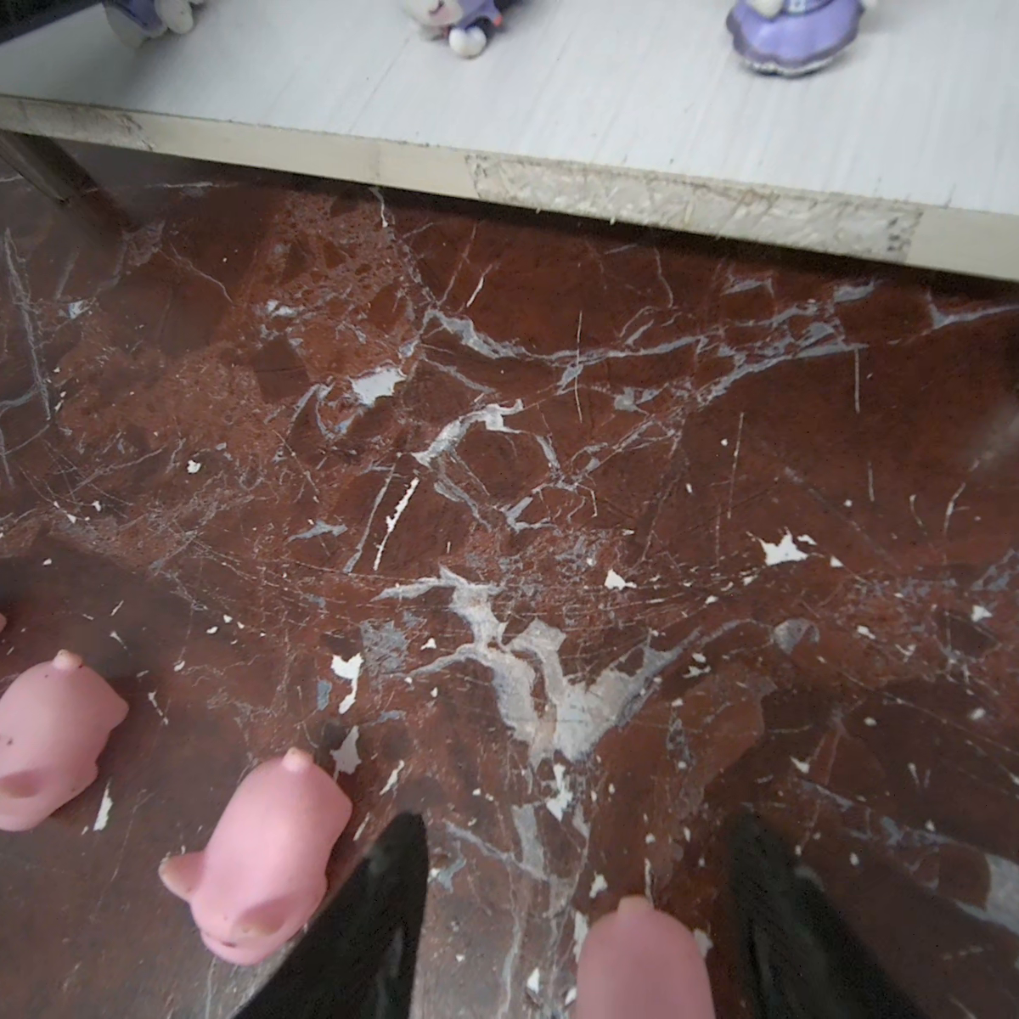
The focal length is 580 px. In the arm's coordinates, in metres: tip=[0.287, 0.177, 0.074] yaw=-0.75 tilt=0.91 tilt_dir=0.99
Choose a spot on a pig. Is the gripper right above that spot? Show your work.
Pig: pixel (646, 961)
Going straight down, the gripper lands at: (614, 821)
Error right in the image ~ 0.009 m
Error up in the image ~ -0.024 m
Image right, in the arm's axes = (cos(yaw), sin(yaw)) = (cos(-0.75), sin(-0.75)) = (0.732, -0.682)
Image up, in the arm's axes = (-sin(yaw), cos(yaw)) = (0.682, 0.732)
Move = error right * image right + error up * image up = 0.009 * (0.732, -0.682) + (-0.024) * (0.682, 0.732) = (-0.010, -0.024) m
Target = tip + move = (0.287, 0.177) + (-0.010, -0.024) = (0.277, 0.153) m
Length of the move = sqrt((-0.010)**2 + (-0.024)**2) = 0.026 m
Lined up (within 0.02 m)? 0.026 >= 0.02, so no
